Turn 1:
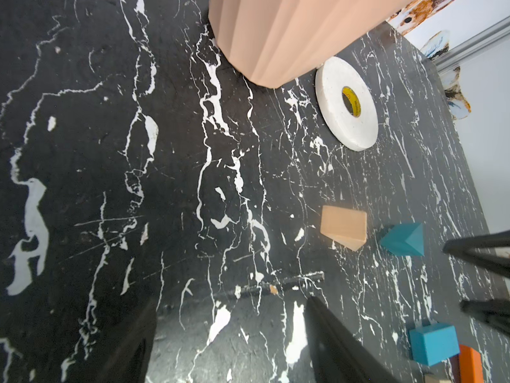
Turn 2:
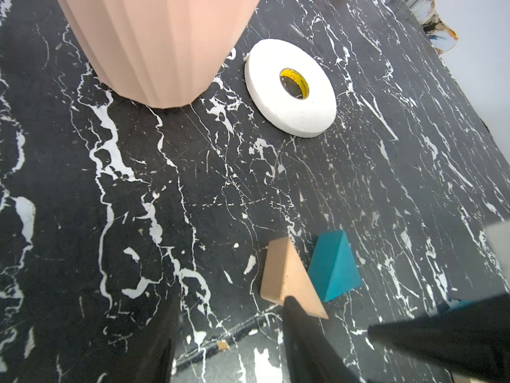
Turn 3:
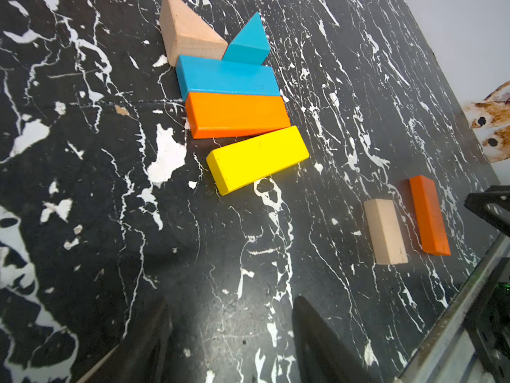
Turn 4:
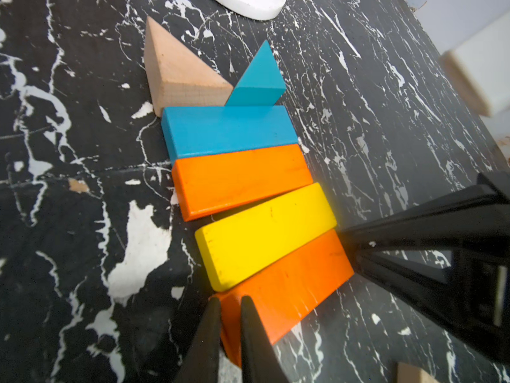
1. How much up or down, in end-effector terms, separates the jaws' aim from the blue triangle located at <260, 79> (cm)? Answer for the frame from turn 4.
up 8.3 cm
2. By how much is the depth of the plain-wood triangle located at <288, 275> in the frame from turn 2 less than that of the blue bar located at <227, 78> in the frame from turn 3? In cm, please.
2.9 cm
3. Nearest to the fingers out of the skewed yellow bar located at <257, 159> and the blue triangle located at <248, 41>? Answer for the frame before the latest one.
the skewed yellow bar
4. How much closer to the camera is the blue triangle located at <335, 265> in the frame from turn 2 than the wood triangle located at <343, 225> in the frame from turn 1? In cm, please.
5.1 cm
